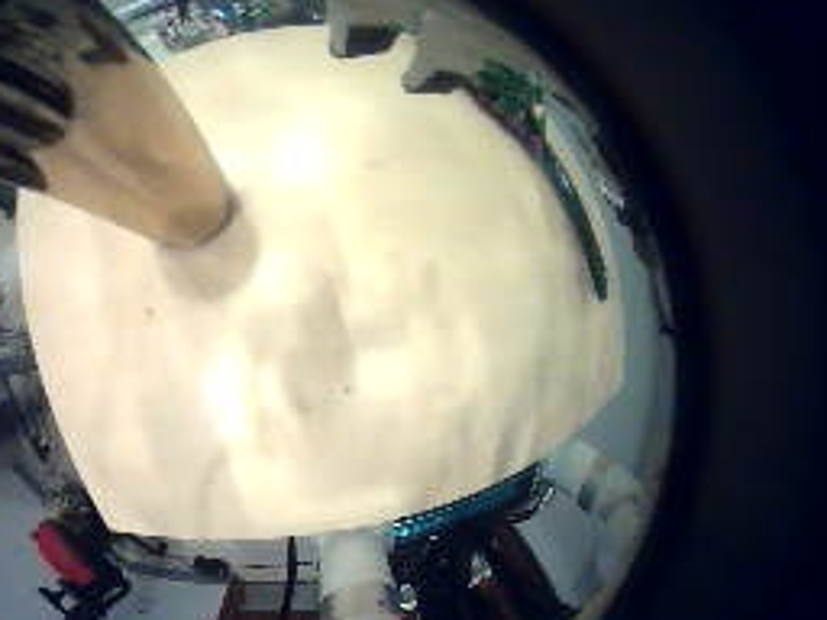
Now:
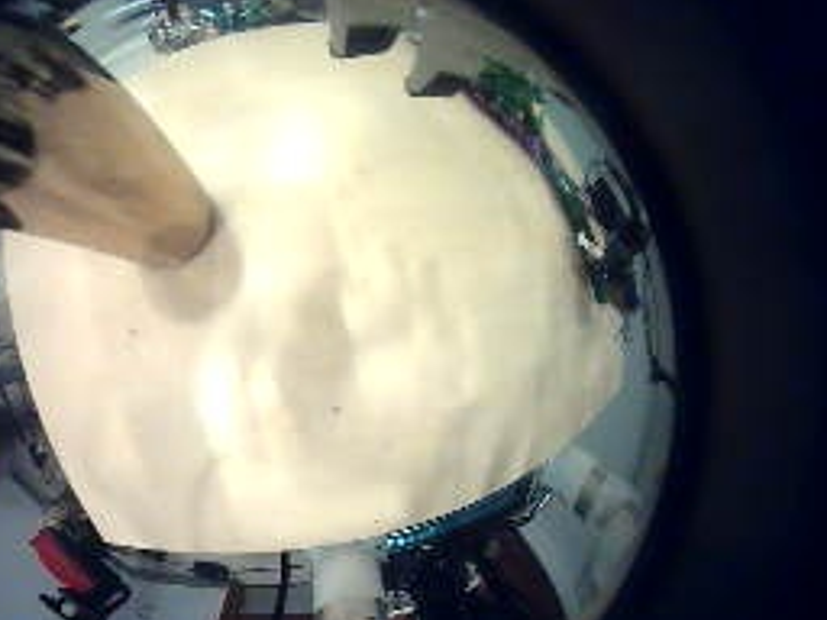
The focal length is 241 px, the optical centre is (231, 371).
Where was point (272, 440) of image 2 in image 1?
[281, 424]
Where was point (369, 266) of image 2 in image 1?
[378, 256]
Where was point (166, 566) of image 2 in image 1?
[166, 561]
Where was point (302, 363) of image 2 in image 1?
[312, 348]
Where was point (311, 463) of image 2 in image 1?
[318, 448]
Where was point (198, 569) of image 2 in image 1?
[198, 566]
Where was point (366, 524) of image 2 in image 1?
[371, 514]
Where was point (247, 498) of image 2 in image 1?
[253, 484]
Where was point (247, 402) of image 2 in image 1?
[257, 385]
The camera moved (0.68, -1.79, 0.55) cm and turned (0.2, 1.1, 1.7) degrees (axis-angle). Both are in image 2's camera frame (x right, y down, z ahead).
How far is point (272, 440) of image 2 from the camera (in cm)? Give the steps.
Match in image 1: (281, 424)
Lens distortion: small
Without the rotation = (281, 424) rotated by (-0.2, -1.1, -1.7) degrees = (278, 423)
Parallax in y = 423 - 440 = -17 px
Pixels from centre = 423 - 371 = 52 px
Depth = (focal length * move down - pixels from centre * move ahead) / parallax = (241 * (-1.79) - 52 * 0.55) / (-17) = (-431.39 - 28.6) / (-17) = -459.99 / (-17) = 27.1 cm
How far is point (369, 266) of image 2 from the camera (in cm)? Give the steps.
Match in image 1: (378, 256)
Lens distortion: too large to triangulate
Estimated depth ≈ 21.0 cm
